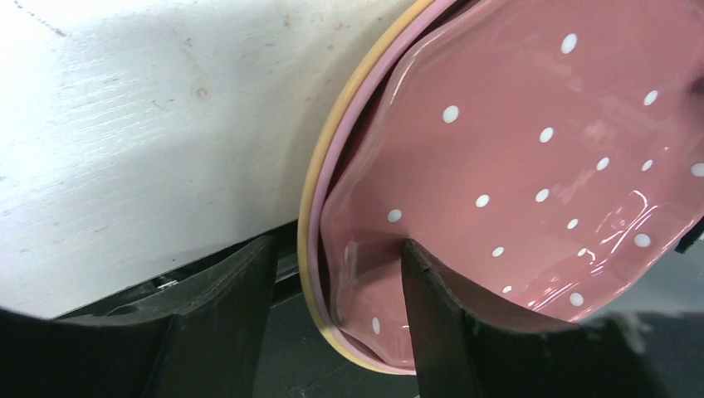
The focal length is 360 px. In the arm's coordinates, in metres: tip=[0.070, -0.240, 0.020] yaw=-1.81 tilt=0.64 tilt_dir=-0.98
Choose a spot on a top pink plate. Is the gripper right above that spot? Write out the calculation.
Top pink plate: at (526, 163)
Going straight down, the gripper lands at: (337, 244)
Offset right in the picture ~ 0.072 m
Offset up in the picture ~ 0.033 m
Picture right, in the arm's axes = (cos(yaw), sin(yaw)) = (cos(-1.81), sin(-1.81)) = (-0.237, -0.972)
Picture up, in the arm's axes = (-sin(yaw), cos(yaw)) = (0.972, -0.237)
Move = offset right * picture right + offset up * picture up = 0.072 * (-0.237, -0.972) + 0.033 * (0.972, -0.237) = (0.015, -0.078) m
Goal = tip + move = (0.070, -0.240) + (0.015, -0.078) = (0.085, -0.318) m
Length of the move = sqrt(0.015**2 + (-0.078)**2) = 0.079 m
Lined up (within 0.02 m)? 0.079 >= 0.02, so no
